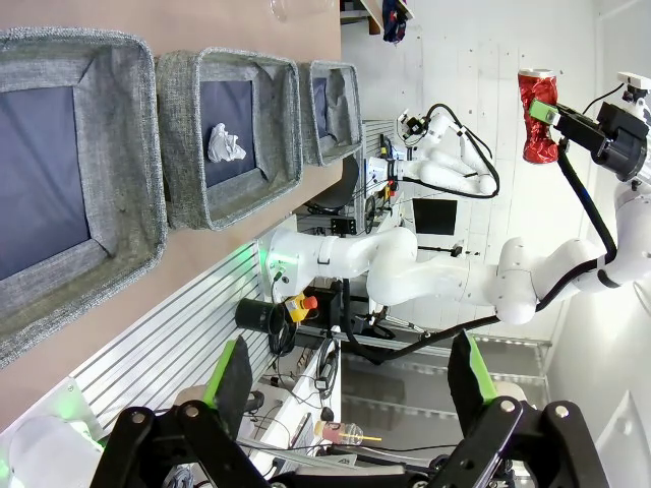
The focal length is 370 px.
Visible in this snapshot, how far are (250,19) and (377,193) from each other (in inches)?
69.84

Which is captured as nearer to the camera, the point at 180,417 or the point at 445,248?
the point at 180,417

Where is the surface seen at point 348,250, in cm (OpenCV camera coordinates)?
(5.0, 0.4, 96.2)

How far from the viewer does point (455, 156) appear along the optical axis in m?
1.995

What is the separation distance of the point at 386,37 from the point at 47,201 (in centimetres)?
259.0

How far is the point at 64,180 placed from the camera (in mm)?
289

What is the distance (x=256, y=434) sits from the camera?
914mm

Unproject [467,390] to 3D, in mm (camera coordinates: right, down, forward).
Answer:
(45, 47, 109)

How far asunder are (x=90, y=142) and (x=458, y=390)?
37.9 cm

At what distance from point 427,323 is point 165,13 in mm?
4134

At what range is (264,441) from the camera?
0.897 metres

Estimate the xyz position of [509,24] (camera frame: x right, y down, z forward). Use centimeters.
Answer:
(162.3, -202.7, 261.8)

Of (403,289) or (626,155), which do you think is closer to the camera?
(626,155)

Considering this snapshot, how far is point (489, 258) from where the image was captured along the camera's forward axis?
356.9 centimetres

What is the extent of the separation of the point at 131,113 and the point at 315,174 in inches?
25.54

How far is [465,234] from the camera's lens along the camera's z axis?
139.84 inches

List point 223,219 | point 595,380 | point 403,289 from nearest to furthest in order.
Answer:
point 223,219 < point 403,289 < point 595,380

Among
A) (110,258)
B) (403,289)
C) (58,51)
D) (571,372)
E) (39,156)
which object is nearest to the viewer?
(58,51)

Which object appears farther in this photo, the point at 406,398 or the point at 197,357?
the point at 406,398

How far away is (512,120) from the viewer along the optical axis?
2.975m

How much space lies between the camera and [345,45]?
3.189 meters

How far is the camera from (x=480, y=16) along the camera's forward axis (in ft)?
8.775

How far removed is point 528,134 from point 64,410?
761 millimetres
